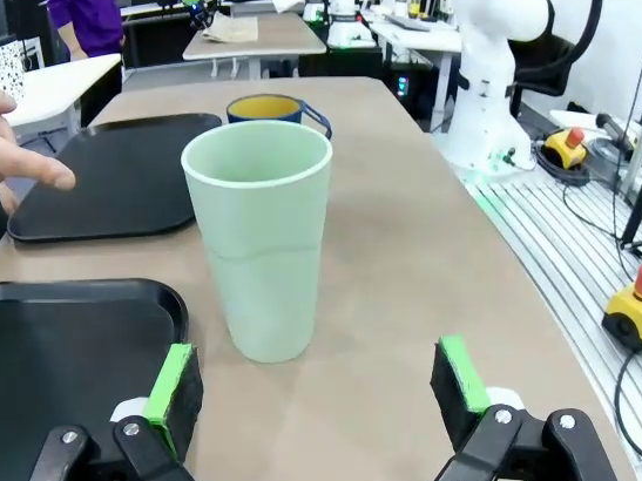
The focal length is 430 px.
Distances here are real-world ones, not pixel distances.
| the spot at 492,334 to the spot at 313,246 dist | 7.3 in |
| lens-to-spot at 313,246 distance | 10.0 in |
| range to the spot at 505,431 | 3.4 in |
